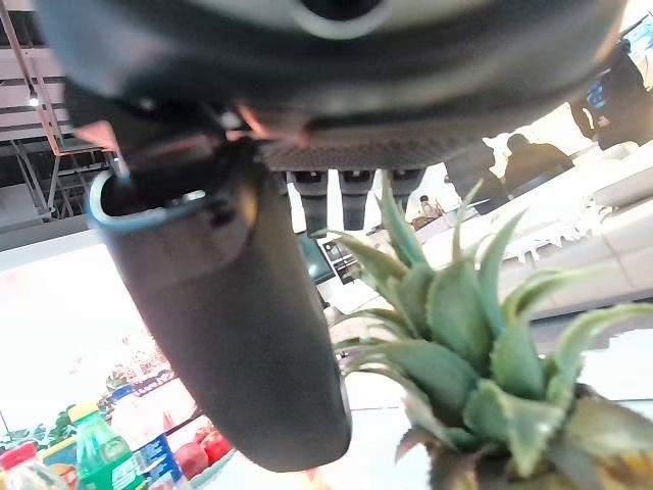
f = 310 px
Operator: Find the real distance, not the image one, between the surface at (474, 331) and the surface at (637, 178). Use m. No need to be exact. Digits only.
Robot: 1.17
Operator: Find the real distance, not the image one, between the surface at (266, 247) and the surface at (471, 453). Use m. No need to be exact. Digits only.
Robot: 0.06
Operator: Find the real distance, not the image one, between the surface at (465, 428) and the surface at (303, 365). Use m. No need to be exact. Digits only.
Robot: 0.04
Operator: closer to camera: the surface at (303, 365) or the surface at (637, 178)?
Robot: surface at (303, 365)
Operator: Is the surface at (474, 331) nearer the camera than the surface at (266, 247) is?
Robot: Nope.
